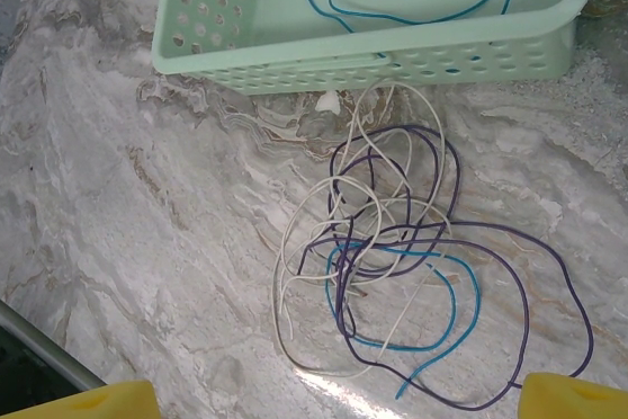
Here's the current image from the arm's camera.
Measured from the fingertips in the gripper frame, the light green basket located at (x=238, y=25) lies 75 millimeters to the left, 72 millimeters up and 309 millimeters forward.
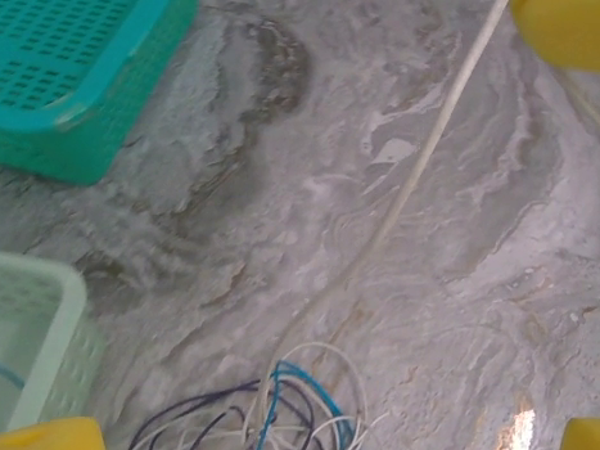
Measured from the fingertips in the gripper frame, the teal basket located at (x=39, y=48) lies 229 millimeters to the left, 51 millimeters up and 354 millimeters forward.
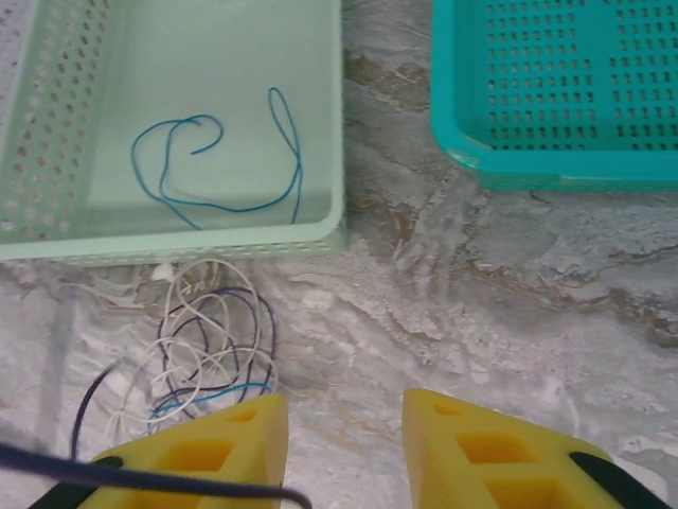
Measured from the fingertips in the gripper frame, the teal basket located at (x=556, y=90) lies 170 millimeters to the right, 51 millimeters up and 276 millimeters forward.
